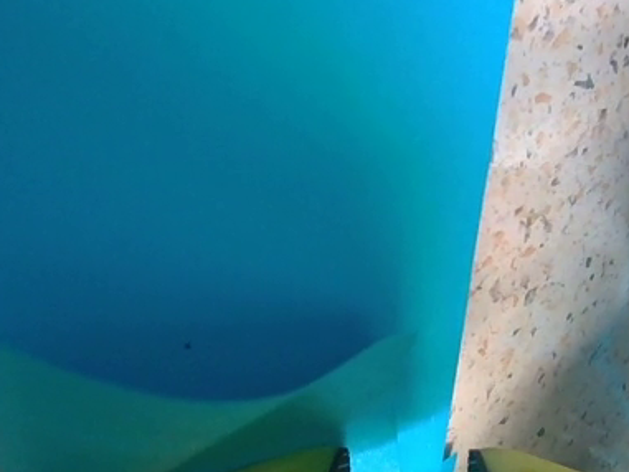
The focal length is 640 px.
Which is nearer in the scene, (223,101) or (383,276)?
(223,101)

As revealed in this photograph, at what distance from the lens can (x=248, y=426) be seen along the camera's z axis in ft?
0.27

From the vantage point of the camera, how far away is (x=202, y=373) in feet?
0.25

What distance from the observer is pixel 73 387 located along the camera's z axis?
2.68 inches

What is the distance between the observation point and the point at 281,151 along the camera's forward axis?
7.3 cm

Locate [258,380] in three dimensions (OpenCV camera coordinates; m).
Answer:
(-0.007, 0.018, 0.081)

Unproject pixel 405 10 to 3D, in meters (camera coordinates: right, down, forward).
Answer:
(0.011, -0.027, 0.076)

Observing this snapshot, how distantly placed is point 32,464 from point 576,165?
0.301ft

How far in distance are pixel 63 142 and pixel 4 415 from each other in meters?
0.03

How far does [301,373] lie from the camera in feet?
0.28

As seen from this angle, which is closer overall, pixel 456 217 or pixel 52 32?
pixel 52 32

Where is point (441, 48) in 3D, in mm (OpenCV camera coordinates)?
(16, -24, 81)

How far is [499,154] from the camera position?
95mm

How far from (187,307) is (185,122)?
2.0cm

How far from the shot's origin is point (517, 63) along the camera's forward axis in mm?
90

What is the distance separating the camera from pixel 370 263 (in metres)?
0.09

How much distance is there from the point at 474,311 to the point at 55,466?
6.5 centimetres

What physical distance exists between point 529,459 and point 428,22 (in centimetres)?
5.7

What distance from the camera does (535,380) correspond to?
12.6cm

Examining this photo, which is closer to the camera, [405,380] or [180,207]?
[180,207]

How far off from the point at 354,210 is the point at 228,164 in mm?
19
